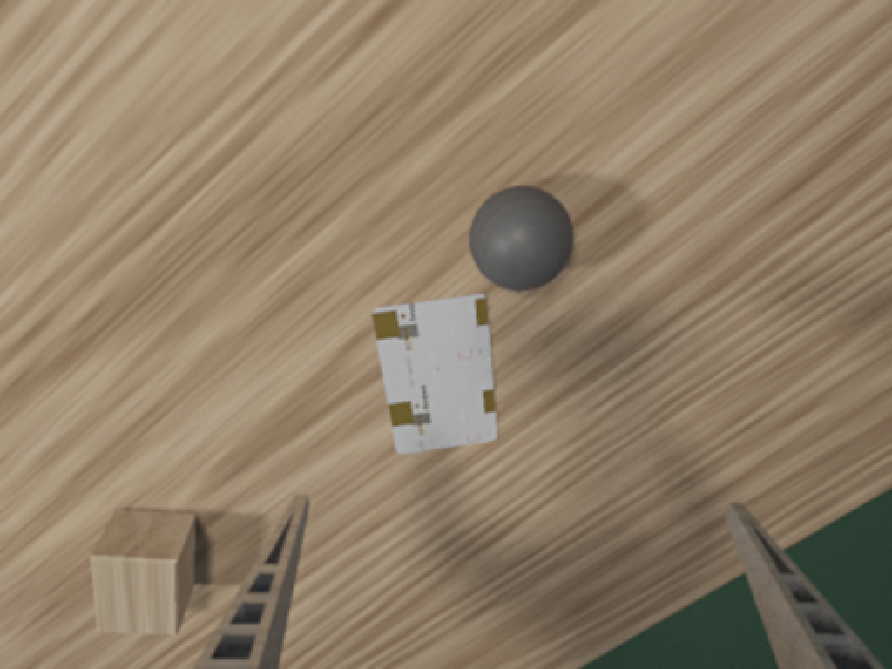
[request] How far must I translate sideways so my jaws align with the ball located at <521, 237>?
[reply] 1.0cm to the right
[request] Side offset from my fingertips to the block located at <143, 572>?
[reply] 16.6cm to the left
[request] Does the card located at <438, 371> lie left or right of the jaws?
[reply] left
